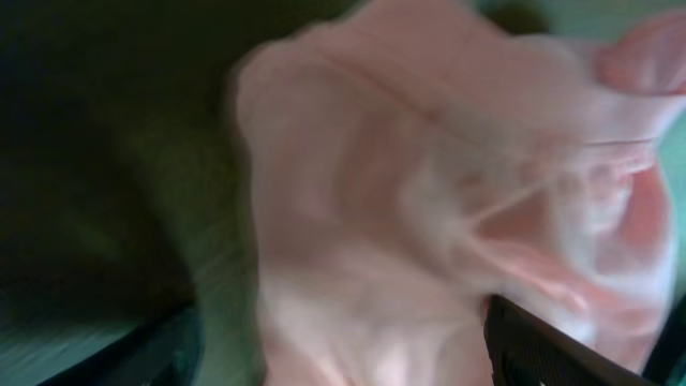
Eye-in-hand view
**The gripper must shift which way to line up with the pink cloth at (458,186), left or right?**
I'm going with right.

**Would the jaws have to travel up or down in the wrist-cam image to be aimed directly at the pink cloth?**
Go up.

